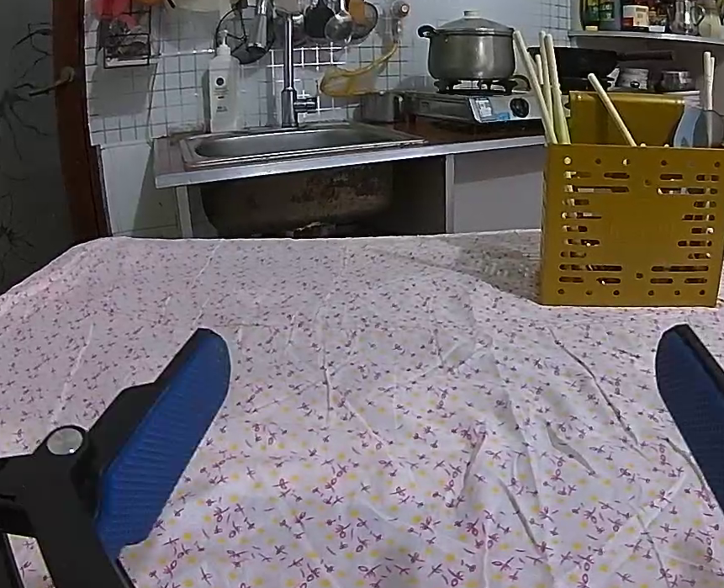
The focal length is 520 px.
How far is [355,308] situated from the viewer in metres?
0.408

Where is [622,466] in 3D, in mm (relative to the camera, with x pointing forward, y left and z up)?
(227, -124, -92)

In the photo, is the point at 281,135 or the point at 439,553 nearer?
the point at 439,553

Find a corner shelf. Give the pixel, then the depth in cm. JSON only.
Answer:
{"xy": [659, 6], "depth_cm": 158.7}

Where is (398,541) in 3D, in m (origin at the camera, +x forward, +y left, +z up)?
(0.207, -0.012, -0.108)

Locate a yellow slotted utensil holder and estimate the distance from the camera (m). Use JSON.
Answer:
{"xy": [636, 226], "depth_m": 0.353}

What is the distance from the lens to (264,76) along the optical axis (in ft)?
4.568

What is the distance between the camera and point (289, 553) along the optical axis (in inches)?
8.02

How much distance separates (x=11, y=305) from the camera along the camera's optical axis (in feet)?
1.302

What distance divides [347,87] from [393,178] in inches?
18.72

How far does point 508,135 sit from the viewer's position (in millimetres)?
1145

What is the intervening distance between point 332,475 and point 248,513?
1.83 inches

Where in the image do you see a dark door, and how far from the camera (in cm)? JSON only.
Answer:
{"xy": [3, 48], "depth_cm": 110.1}

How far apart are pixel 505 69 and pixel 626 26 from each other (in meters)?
0.811

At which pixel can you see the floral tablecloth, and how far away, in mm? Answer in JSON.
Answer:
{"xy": [407, 410], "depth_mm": 291}

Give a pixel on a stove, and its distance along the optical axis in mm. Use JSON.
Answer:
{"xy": [469, 109], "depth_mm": 1153}

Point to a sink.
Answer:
(289, 145)

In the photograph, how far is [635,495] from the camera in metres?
0.207

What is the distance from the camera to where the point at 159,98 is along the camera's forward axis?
1327mm

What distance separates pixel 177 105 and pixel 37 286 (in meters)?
1.076

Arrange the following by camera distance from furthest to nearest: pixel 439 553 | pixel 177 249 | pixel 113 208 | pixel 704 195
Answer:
pixel 113 208 > pixel 177 249 > pixel 704 195 > pixel 439 553

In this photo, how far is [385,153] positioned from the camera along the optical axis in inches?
40.16

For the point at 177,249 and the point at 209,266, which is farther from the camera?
the point at 177,249
